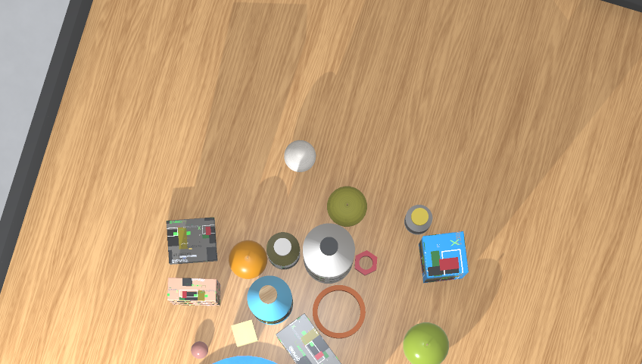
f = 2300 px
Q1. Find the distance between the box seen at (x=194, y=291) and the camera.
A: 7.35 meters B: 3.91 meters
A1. B

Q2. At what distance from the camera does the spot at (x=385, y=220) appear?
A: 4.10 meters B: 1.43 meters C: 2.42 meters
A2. A

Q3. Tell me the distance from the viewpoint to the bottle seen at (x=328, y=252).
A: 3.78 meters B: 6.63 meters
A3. A

